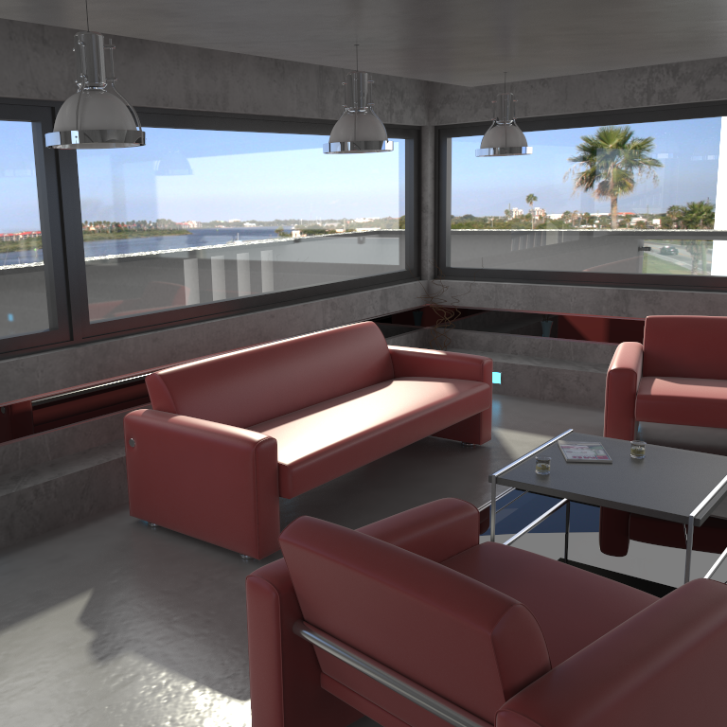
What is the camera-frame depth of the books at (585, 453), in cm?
459.0
